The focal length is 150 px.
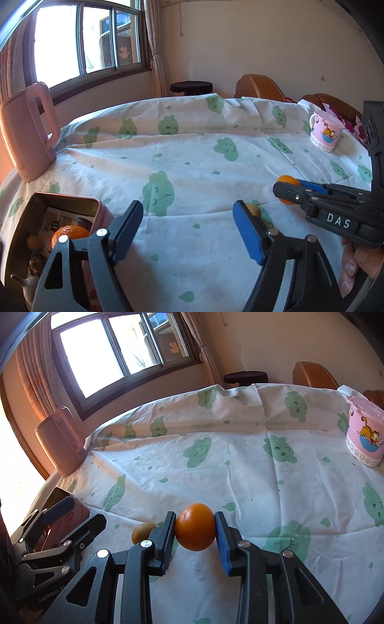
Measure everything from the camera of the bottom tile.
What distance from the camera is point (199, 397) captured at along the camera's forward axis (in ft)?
0.896

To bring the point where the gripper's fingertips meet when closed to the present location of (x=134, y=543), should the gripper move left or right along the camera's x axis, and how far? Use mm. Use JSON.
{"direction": "left", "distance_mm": 58}

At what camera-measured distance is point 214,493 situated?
16.4 centimetres

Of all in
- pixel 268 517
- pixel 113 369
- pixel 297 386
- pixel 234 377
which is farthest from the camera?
pixel 234 377

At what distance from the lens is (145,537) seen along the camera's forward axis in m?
0.122

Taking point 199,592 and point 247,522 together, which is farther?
point 247,522

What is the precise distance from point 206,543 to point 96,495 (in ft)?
0.752

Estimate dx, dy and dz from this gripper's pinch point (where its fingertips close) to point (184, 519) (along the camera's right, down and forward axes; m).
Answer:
(-0.008, -0.005, -0.023)

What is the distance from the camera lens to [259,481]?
0.153 metres

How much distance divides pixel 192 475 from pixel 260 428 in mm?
145

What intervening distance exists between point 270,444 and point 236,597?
194mm

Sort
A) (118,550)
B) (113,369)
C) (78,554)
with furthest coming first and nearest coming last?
(113,369) → (118,550) → (78,554)

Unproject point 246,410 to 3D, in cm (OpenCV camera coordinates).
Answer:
(9.3, -11.8, 22.7)

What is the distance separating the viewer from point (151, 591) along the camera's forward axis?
102mm

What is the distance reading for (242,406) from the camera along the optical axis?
229 millimetres

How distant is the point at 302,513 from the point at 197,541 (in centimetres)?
10.3

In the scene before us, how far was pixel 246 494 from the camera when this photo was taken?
14.8 centimetres

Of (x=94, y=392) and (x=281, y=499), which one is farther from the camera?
(x=94, y=392)

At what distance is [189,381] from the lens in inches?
65.39

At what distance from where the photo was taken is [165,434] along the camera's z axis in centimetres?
30.3

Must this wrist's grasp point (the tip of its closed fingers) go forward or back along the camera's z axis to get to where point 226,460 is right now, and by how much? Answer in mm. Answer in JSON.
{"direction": "forward", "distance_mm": 64}

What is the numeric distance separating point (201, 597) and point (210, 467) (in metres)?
0.153

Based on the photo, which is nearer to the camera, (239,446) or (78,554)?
(78,554)

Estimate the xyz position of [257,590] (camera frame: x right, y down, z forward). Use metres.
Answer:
(0.026, 0.046, 0.042)

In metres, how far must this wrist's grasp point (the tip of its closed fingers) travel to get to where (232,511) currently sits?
0.039

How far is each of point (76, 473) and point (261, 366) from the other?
2.413 meters

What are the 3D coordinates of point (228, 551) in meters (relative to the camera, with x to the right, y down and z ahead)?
(0.019, 0.040, 0.071)
